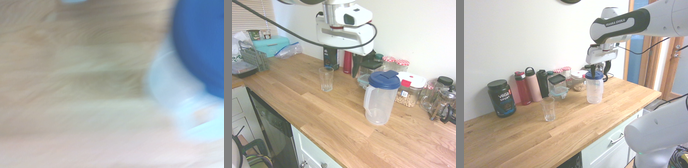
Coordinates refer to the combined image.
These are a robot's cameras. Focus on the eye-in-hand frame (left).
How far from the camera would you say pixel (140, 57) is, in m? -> Close to 0.434 meters.
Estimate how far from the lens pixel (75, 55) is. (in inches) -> 17.1 inches.
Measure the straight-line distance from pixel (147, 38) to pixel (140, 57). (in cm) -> 4.0 centimeters
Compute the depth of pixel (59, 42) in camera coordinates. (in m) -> It's 0.438 meters away.
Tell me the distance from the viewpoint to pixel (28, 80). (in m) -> 0.421 meters, roughly.
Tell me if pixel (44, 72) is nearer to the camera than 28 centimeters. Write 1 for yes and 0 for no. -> 0
